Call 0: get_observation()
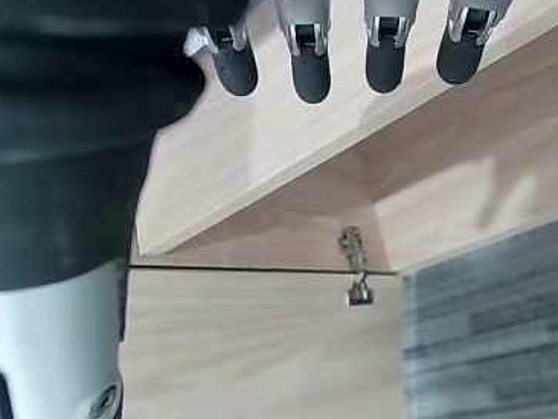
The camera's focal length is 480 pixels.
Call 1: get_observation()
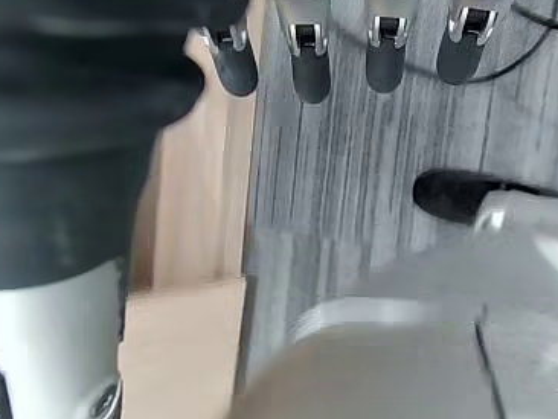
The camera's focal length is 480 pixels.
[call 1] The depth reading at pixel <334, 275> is 69.3 cm.
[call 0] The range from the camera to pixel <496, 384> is 64.1 cm.
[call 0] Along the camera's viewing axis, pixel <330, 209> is 59.6 cm out.
